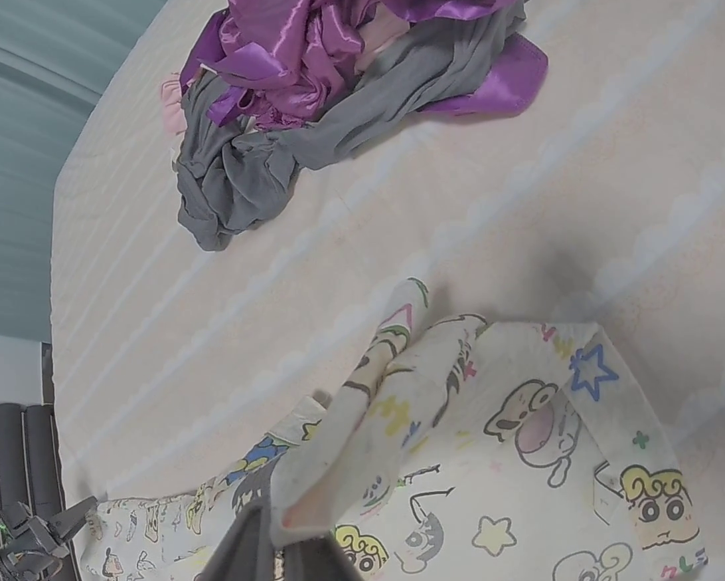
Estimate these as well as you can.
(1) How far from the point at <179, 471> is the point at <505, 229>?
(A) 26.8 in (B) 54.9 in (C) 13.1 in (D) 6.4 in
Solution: C
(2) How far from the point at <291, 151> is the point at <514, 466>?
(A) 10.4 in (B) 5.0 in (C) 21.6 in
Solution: A
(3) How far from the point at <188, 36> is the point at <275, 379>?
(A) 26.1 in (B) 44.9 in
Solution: A
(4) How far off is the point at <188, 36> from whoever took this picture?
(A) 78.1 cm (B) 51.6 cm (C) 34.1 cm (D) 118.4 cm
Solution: B
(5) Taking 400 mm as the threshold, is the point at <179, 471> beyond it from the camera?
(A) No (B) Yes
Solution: A
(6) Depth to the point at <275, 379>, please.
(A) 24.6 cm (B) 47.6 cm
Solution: A
